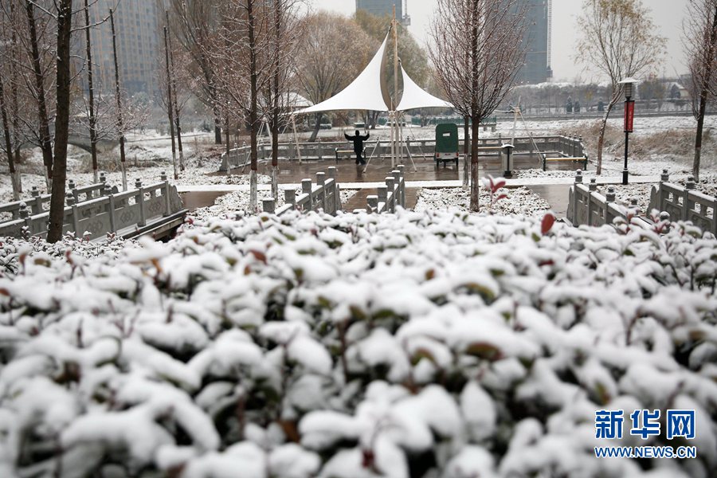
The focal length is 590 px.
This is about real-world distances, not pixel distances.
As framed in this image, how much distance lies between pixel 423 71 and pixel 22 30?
48811 mm

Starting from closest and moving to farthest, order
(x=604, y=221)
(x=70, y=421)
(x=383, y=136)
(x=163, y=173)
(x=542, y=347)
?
(x=70, y=421), (x=542, y=347), (x=604, y=221), (x=163, y=173), (x=383, y=136)

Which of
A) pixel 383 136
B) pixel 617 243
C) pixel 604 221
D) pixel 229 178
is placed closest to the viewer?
pixel 617 243

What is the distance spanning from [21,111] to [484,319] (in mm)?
20340

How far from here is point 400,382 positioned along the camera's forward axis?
179 cm

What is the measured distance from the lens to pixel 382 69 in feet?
77.4

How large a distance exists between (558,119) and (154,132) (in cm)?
4186

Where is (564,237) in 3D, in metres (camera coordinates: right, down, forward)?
(1.19, -0.01, 3.40)

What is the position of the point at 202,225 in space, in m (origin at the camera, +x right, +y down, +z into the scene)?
(-1.01, -0.09, 3.85)

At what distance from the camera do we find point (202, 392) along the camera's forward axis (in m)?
1.83

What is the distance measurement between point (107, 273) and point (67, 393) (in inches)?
42.6

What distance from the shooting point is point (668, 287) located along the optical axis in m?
2.54

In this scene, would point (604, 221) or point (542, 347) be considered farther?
point (604, 221)

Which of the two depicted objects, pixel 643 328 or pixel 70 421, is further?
pixel 643 328

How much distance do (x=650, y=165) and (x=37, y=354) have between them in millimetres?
26018

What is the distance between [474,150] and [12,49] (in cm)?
1329

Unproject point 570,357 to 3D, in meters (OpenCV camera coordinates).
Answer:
(0.66, 0.37, 1.84)

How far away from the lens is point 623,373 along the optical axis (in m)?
1.94

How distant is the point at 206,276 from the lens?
2514mm

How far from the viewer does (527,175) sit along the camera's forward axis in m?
20.6

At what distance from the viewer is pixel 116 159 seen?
31719mm

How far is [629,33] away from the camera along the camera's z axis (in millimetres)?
22391

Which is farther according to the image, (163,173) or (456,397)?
(163,173)
